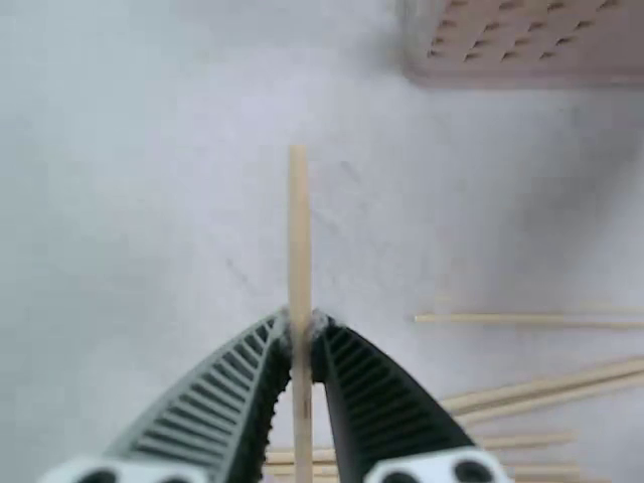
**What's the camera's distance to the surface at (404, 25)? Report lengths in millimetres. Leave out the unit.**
199

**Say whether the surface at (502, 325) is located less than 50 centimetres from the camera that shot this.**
Yes.

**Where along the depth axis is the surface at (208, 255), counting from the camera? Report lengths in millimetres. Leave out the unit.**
223

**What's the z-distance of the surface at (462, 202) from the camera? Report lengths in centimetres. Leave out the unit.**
21.1

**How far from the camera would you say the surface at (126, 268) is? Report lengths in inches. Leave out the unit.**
9.0

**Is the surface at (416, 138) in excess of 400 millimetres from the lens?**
No.

